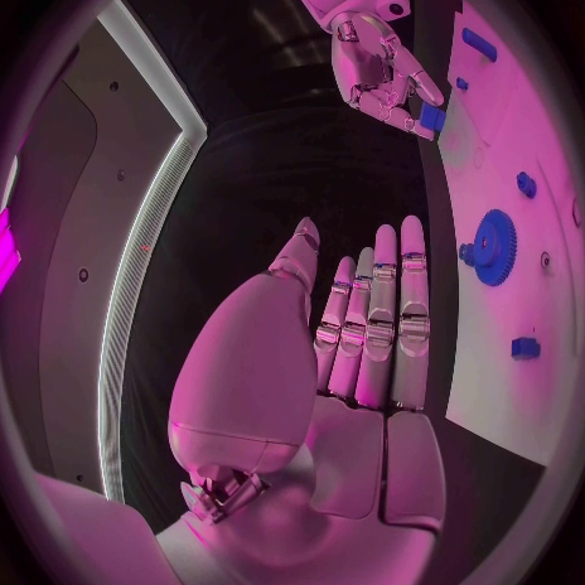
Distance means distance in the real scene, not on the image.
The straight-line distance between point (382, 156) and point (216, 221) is 78 cm.
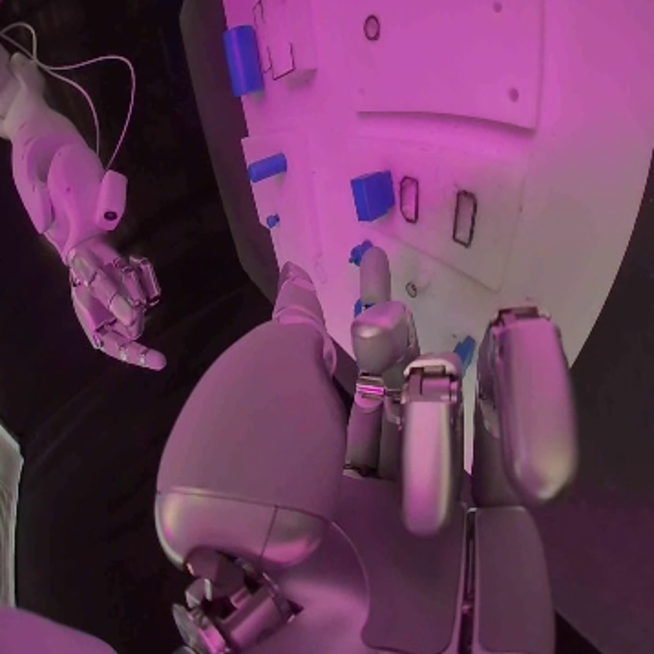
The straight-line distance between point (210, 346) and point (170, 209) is 41 cm.
